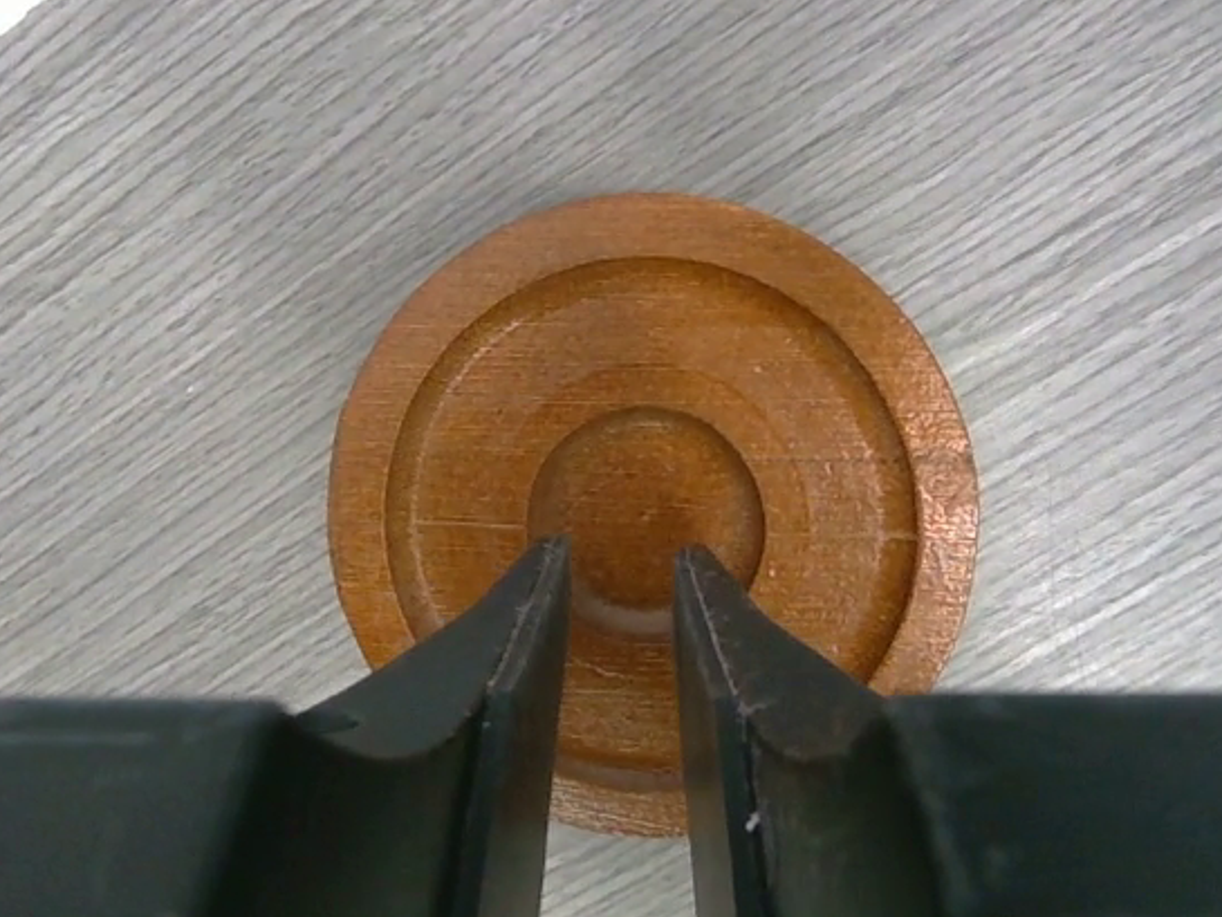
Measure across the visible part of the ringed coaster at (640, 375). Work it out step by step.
Real size ≈ 10.5 cm
Edge pixels: (367, 658), (920, 339)
Size in the image = sqrt((920 - 367)^2 + (658 - 339)^2) = 638 px
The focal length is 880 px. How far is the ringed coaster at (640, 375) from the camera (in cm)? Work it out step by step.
Distance from the camera = focal length * real size / size in the image = 880 * 10.5 / 638 = 14.5 cm
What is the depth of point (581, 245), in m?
0.137
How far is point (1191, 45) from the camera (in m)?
0.141
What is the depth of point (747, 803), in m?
0.062
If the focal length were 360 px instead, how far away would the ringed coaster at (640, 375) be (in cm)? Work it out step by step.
Distance from the camera = focal length * real size / size in the image = 360 * 10.5 / 638 = 5.9 cm
